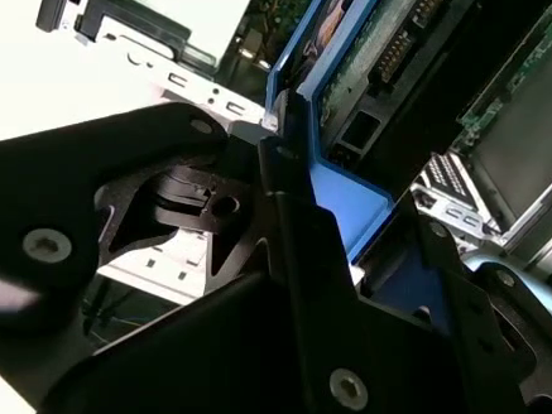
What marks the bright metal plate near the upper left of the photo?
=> Small slots and holes
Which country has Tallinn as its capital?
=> Estonia
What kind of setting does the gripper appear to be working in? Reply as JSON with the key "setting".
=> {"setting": "inside or over opened computer or electronic equipment"}
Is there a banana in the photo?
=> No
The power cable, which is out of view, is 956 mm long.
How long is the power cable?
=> 956 mm
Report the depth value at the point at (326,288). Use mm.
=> 81mm.
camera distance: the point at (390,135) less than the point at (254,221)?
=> No.
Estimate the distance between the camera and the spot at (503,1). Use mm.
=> 113mm.
